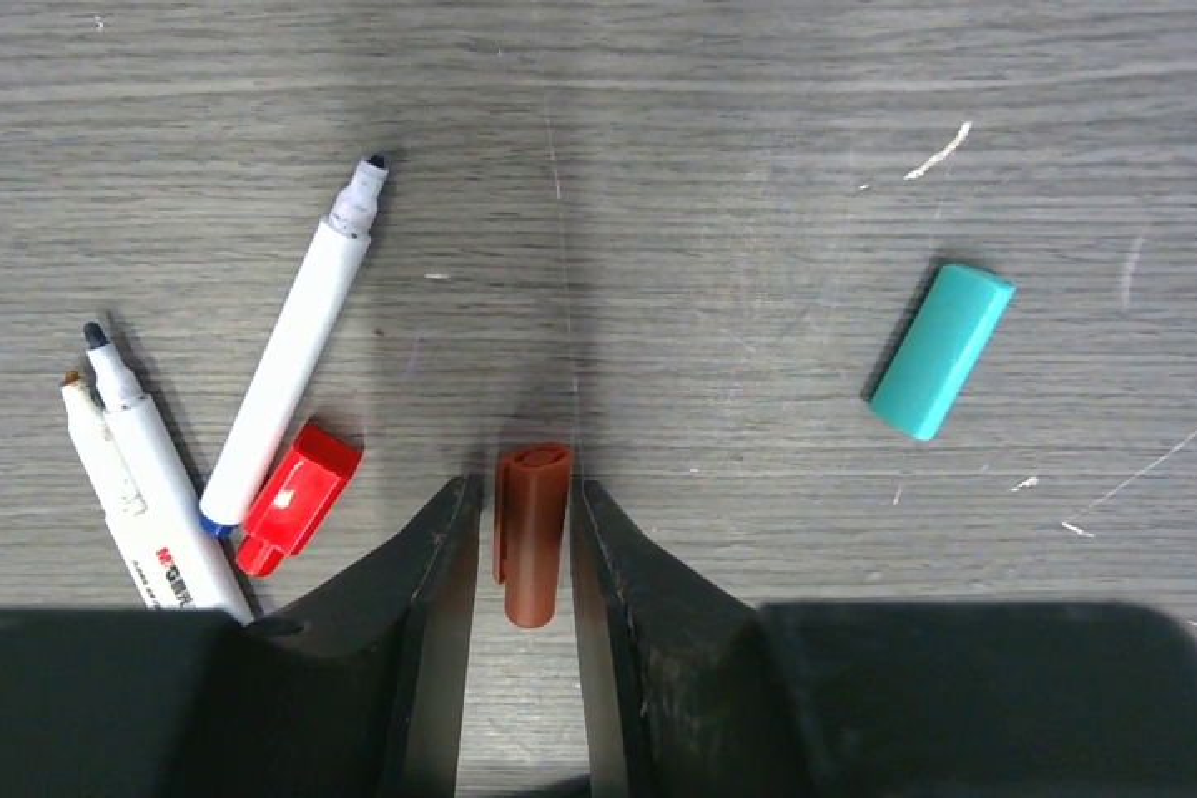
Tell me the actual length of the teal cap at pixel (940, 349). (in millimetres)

30 millimetres

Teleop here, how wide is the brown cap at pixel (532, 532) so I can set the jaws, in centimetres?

1.4 centimetres

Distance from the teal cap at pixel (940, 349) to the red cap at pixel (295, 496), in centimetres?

12.1 centimetres

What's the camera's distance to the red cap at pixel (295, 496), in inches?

5.4 inches

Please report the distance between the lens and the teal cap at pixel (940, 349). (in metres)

0.126 metres

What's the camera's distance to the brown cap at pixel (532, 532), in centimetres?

14.3 centimetres

